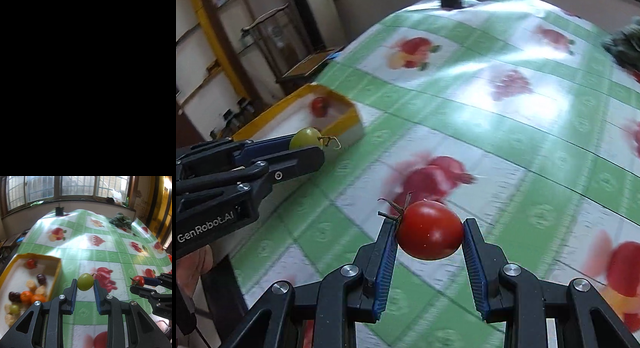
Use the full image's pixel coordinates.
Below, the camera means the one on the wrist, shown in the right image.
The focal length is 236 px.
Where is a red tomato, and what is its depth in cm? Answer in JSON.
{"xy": [429, 230], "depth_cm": 10.2}
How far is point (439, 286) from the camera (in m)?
0.160
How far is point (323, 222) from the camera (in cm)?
21.7
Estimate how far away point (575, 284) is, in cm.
6.3
